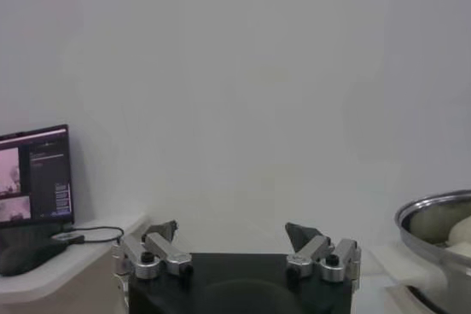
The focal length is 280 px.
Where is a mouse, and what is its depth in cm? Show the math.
Pixel: (21, 258)
Opposite edges: (29, 243), (34, 268)
Size in the image = √((34 - 29)² + (268 - 243)²) = 25 px
Real size ≈ 4.1 cm
Distance = focal length · real size / size in the image = 280 · 4.1 / 25 = 45.9 cm
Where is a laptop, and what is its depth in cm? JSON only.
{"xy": [12, 177], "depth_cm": 71.9}
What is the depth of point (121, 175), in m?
0.710
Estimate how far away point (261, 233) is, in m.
0.658
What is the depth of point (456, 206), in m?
0.420
